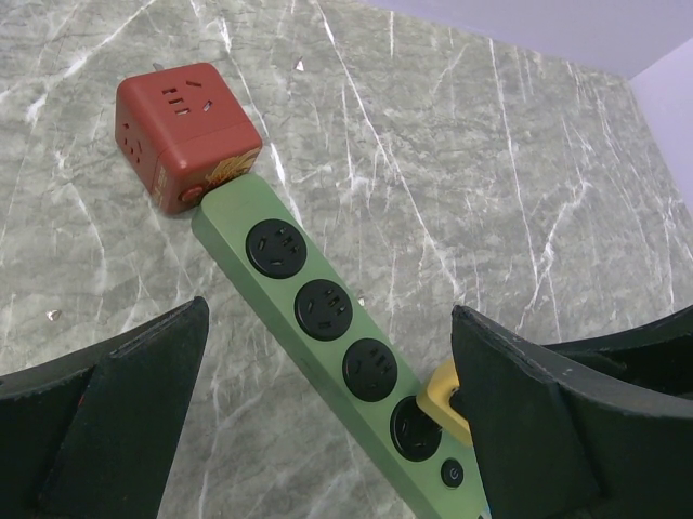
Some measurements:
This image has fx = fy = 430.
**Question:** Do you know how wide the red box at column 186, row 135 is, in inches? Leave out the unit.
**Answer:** 2.7

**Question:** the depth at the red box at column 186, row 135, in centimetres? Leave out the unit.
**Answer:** 21.2

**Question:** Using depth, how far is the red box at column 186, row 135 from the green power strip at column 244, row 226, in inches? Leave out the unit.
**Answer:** 2.2

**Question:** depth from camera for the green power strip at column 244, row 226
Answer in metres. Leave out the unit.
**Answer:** 0.240

